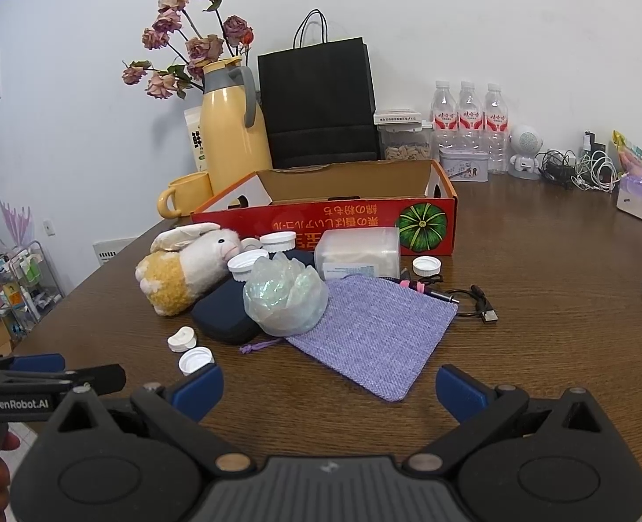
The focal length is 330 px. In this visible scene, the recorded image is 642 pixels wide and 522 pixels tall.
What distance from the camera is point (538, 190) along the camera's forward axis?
0.561 meters

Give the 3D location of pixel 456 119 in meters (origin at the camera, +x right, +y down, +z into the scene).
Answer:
(0.305, -0.330, 0.655)

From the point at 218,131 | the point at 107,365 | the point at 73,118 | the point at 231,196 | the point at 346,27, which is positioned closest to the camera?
the point at 107,365

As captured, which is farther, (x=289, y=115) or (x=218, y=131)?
(x=289, y=115)

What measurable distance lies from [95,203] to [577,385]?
1.465 m

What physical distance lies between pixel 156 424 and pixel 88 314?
403 millimetres

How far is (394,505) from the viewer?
4.1cm

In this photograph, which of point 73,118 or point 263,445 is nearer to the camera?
point 263,445

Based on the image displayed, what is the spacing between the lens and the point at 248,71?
0.529 meters

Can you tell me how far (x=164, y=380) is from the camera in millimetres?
241

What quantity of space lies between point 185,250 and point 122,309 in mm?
131

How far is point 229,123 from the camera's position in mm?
581

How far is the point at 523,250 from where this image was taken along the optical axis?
0.351m

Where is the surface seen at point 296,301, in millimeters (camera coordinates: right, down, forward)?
(-17, 29, 233)

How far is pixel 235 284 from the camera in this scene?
308 mm

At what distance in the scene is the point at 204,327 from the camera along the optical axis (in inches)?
10.74

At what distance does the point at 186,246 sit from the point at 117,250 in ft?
3.523

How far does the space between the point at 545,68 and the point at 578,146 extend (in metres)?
0.218

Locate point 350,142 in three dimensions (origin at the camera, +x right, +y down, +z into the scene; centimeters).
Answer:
(6.2, -25.9, 68.3)

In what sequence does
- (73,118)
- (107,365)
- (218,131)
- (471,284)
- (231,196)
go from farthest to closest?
1. (73,118)
2. (218,131)
3. (231,196)
4. (471,284)
5. (107,365)

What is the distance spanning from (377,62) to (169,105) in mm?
615

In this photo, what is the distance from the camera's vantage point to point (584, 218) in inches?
16.58

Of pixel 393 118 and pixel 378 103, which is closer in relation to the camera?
pixel 393 118
